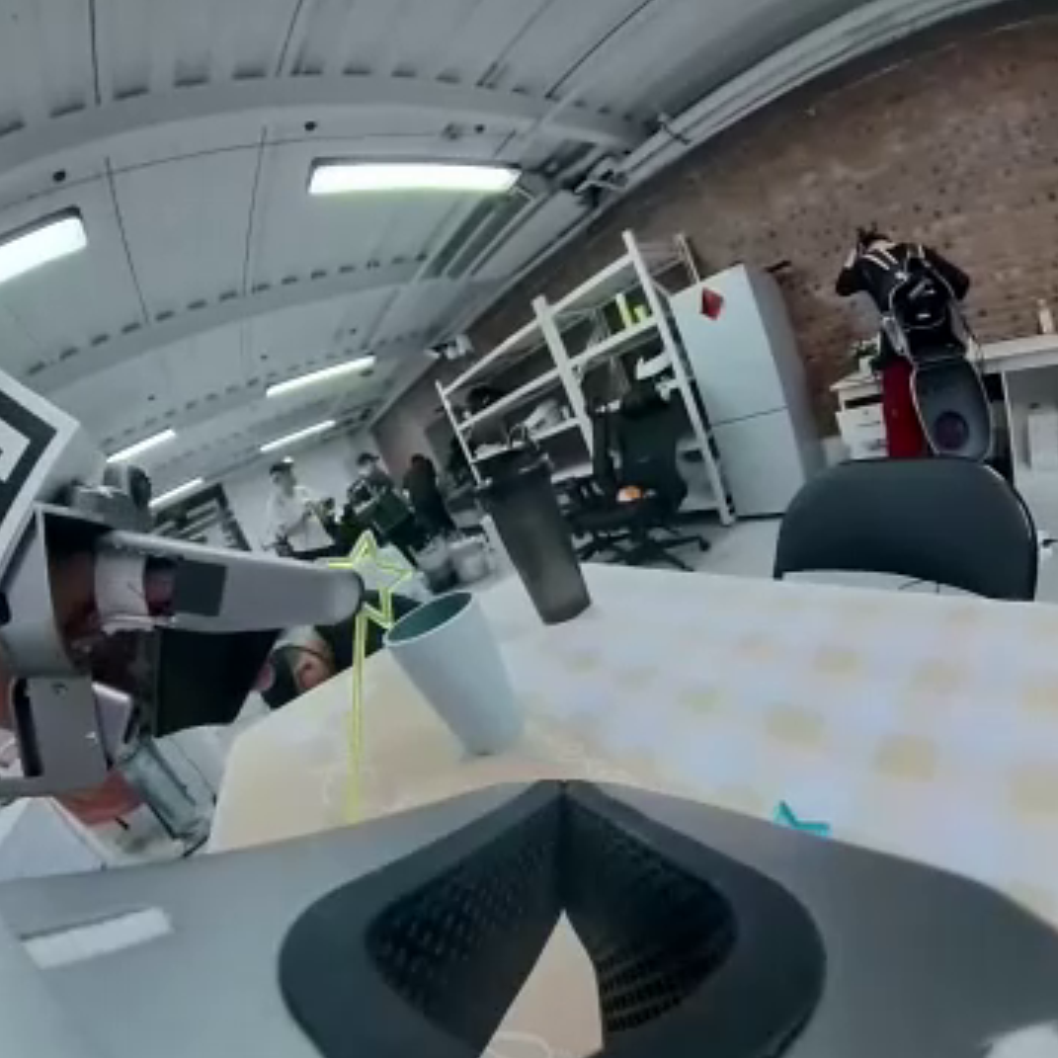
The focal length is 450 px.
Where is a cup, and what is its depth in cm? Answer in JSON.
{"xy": [443, 641], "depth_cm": 30.5}
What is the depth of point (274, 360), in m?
3.87
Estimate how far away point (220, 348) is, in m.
3.07
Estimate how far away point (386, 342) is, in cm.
474.9
